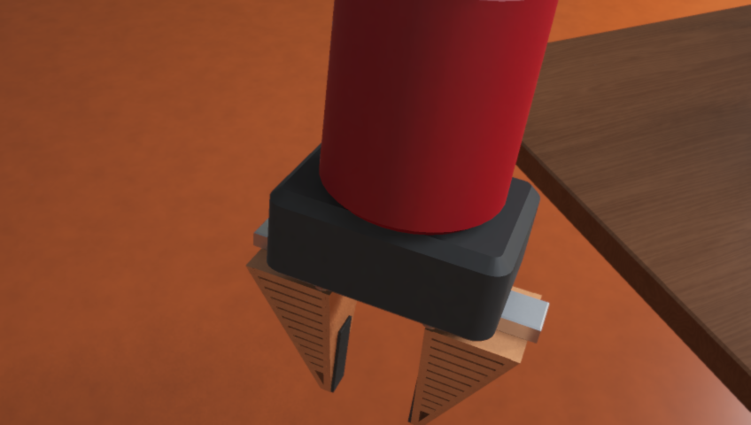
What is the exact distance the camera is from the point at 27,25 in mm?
2392

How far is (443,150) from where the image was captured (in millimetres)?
177

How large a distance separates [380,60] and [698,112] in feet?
2.026

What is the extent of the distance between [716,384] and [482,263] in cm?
136.2

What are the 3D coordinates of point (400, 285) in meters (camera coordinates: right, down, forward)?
(0.007, 0.020, 0.202)

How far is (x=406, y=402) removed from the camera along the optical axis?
4.334 feet

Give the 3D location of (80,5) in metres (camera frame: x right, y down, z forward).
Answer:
(-1.003, -0.703, 2.513)

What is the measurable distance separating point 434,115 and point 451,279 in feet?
0.152

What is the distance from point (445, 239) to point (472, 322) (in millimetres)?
24

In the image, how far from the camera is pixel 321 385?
264mm

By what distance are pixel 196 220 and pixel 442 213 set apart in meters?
1.552

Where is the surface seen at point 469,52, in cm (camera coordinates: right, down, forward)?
(2.1, -3.5, 16.3)

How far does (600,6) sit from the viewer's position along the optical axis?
2630 mm

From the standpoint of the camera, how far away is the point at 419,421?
0.835 feet

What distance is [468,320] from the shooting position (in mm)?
199

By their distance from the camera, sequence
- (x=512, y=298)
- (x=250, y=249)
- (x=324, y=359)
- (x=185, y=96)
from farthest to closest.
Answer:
(x=185, y=96) → (x=250, y=249) → (x=324, y=359) → (x=512, y=298)

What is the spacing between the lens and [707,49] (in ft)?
2.631

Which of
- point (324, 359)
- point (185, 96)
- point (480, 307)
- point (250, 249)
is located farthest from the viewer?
point (185, 96)

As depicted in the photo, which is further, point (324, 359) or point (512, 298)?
point (324, 359)

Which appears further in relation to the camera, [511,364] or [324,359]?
[324,359]

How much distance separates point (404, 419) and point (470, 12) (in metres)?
1.206

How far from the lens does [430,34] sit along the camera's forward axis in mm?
161

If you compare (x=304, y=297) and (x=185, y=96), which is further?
(x=185, y=96)
